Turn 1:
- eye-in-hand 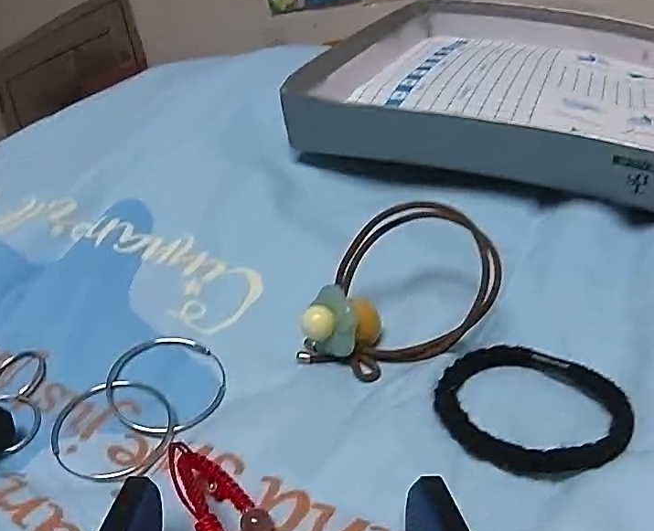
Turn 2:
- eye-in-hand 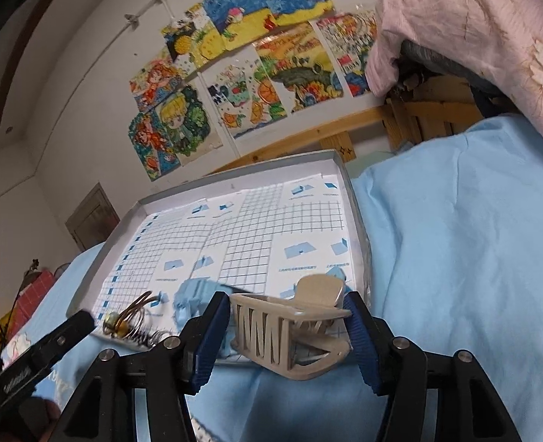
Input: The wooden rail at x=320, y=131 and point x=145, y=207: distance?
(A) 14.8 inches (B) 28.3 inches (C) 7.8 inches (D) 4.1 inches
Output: B
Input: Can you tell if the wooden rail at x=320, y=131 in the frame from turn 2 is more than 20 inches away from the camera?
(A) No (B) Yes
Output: B
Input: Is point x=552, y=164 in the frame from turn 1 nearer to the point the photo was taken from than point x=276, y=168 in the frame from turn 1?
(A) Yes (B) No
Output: A
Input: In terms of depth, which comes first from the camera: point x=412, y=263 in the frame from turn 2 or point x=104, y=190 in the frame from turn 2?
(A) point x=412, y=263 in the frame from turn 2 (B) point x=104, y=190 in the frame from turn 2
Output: A
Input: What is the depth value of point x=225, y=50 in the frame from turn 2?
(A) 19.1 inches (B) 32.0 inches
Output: B
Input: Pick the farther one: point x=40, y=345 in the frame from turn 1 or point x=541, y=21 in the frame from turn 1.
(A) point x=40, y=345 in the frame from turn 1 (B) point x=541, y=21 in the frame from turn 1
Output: B
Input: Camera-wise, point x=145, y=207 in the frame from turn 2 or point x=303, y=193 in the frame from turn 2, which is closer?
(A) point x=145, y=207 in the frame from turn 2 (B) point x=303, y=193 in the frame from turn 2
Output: B
